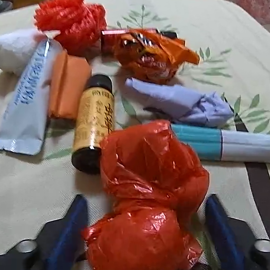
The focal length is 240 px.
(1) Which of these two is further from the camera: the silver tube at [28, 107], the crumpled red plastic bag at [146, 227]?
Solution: the silver tube
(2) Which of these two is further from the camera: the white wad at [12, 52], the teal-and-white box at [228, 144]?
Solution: the white wad
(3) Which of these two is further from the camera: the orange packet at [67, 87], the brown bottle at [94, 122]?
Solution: the orange packet
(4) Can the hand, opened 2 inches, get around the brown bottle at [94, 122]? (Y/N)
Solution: Y
